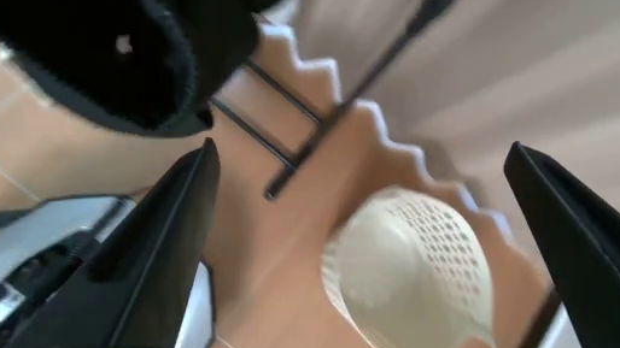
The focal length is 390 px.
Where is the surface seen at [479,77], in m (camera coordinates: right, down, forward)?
(0.351, -0.200, 0.785)

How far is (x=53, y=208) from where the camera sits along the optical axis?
0.830 meters

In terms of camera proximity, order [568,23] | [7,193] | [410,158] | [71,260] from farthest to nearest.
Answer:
[410,158] → [7,193] → [71,260] → [568,23]

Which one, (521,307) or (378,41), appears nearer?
(378,41)

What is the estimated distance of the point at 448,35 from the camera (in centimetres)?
83.2

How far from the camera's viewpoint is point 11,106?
3.558 ft

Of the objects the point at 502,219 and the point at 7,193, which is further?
the point at 502,219

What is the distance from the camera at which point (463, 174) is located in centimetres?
112.6

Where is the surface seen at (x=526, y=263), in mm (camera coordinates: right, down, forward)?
(775, 319, 1345)

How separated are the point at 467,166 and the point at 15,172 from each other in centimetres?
122.3

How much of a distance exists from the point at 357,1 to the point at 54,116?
87.0cm

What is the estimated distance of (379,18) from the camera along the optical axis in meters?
0.918

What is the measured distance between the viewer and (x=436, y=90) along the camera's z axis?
0.947 meters

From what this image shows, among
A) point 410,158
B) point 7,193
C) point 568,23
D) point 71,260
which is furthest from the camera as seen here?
point 410,158

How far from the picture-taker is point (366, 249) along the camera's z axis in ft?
3.931

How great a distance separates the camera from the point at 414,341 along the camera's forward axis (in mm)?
1003

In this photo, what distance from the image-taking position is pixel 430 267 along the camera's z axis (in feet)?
3.793

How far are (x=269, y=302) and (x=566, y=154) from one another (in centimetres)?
83.6

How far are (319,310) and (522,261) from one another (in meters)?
0.764

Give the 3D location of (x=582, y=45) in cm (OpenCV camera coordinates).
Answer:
(41.5, -19.7, 56.5)

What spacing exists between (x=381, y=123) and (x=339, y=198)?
0.295 metres

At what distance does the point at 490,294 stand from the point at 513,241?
50.0 centimetres

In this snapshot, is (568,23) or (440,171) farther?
(440,171)
